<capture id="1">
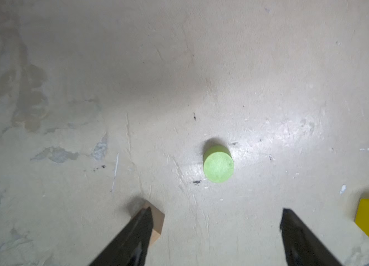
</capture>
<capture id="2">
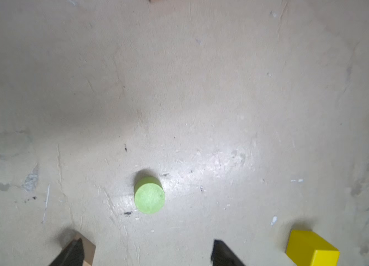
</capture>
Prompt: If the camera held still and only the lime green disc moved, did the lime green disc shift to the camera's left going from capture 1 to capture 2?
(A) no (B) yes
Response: (B)

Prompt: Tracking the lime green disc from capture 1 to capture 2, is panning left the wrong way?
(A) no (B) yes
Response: (A)

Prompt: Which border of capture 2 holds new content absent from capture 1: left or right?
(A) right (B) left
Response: (A)

